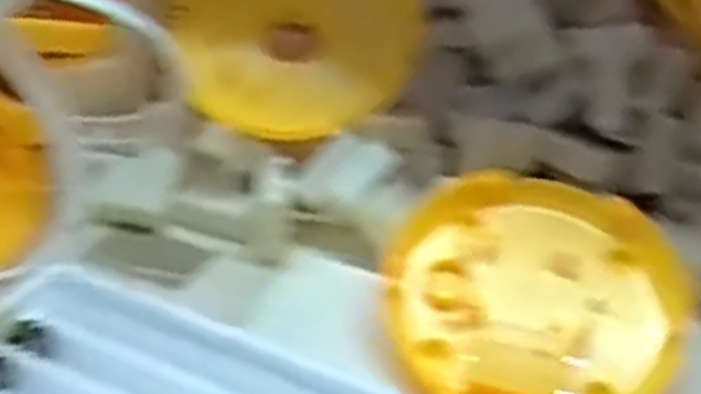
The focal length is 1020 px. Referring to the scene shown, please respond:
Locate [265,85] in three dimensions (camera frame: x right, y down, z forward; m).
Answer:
(-0.063, -0.083, 0.760)

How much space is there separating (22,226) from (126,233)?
78 mm

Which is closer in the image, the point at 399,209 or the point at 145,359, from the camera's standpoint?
the point at 145,359

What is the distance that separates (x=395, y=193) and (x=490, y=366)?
0.15 m

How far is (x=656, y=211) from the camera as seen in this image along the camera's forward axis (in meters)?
0.75

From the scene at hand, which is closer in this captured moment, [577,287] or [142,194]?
[577,287]

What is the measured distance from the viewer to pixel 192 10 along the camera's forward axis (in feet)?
2.51

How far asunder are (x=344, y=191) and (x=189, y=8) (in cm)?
19.2

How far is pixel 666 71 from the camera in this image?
0.77m

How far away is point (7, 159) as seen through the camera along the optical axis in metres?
0.70

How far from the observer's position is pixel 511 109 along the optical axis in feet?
2.61

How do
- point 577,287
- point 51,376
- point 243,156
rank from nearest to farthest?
1. point 51,376
2. point 577,287
3. point 243,156

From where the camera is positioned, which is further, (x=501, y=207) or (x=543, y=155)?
(x=543, y=155)

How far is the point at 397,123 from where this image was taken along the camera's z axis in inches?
29.07

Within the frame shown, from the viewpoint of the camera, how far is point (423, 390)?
606 millimetres

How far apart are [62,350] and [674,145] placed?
0.45 meters

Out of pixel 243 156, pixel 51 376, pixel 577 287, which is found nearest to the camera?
pixel 51 376

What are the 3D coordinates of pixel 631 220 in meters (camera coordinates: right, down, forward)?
(0.183, 0.015, 0.672)

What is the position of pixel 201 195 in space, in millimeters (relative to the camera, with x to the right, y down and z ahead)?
(-106, -1, 717)

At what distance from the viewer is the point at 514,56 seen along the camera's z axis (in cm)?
78.2

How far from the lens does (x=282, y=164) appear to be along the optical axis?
2.371 feet

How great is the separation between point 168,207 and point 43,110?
0.360 feet

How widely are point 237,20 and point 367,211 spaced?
0.18 metres
